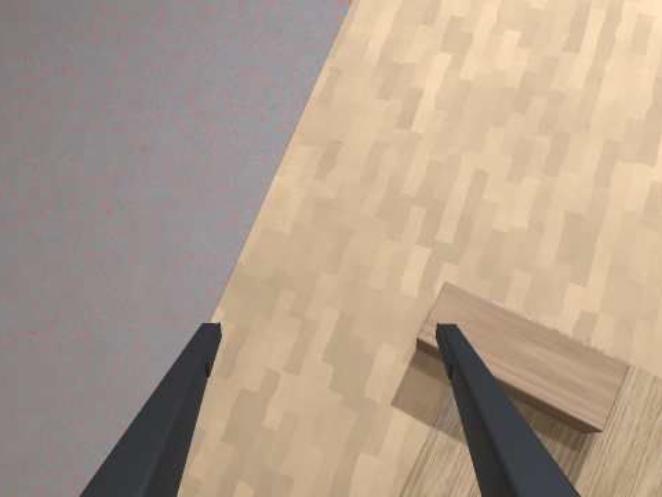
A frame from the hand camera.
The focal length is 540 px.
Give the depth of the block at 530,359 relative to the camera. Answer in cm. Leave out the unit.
39.3

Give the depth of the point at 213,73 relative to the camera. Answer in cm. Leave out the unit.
144.3

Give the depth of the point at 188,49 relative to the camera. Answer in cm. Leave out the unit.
148.4

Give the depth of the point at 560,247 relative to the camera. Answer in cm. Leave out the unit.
46.7

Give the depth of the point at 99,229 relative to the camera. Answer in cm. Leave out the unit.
132.7

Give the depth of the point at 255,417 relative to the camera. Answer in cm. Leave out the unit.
45.1

